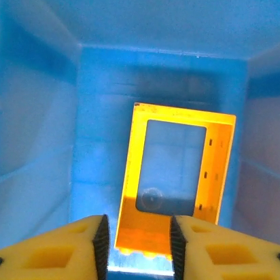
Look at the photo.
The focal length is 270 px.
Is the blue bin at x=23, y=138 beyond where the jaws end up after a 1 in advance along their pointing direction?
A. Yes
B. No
A
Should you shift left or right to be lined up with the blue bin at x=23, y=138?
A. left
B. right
A
